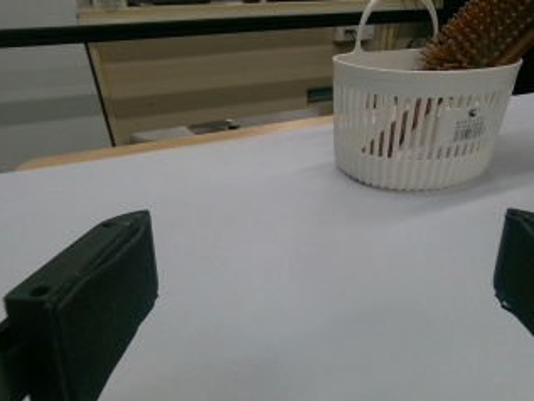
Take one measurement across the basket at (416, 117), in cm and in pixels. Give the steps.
Real size ~ 14.2 cm
Opposite edges: (334, 107), (499, 131)
Apparent size = sqrt((499 - 334)**2 + (131 - 107)**2) = 167 px
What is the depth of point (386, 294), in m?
0.212
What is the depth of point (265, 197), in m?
0.315
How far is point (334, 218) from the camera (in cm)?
28.4
